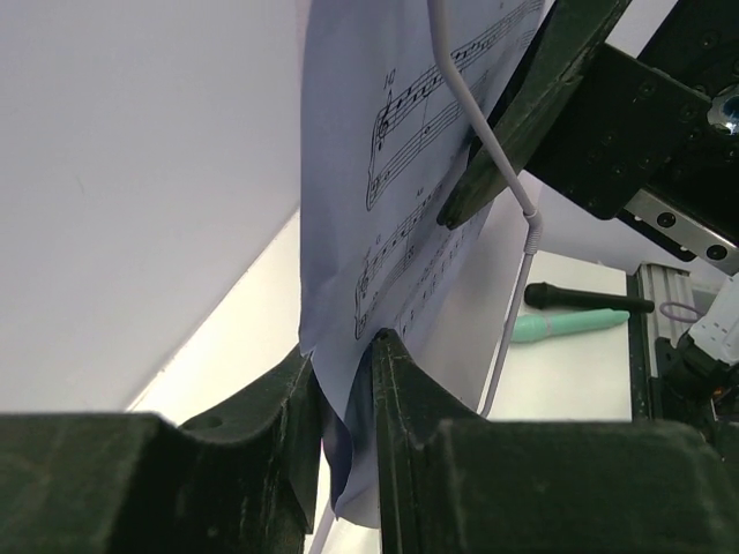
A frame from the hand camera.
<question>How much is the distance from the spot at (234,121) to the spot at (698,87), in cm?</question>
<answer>70.1</answer>
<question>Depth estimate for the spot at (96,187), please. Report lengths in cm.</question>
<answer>52.2</answer>
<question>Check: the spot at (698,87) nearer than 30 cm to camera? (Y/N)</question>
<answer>Y</answer>
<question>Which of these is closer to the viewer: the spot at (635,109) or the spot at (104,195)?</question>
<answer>spot at (635,109)</answer>
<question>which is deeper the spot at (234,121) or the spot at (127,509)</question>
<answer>spot at (234,121)</answer>
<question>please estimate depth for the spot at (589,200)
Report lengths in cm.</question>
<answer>17.5</answer>
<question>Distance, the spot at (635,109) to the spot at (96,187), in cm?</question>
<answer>55.6</answer>
